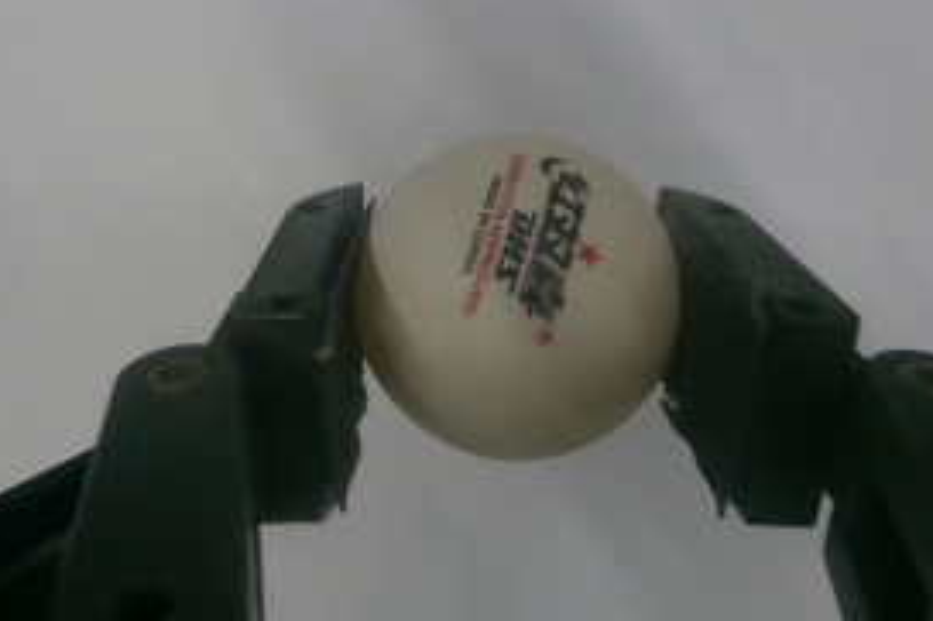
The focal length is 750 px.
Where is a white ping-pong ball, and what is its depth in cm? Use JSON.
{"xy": [516, 313], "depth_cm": 7.8}
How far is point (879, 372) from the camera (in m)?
0.068
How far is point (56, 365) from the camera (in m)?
0.204
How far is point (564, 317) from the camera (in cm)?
7.8
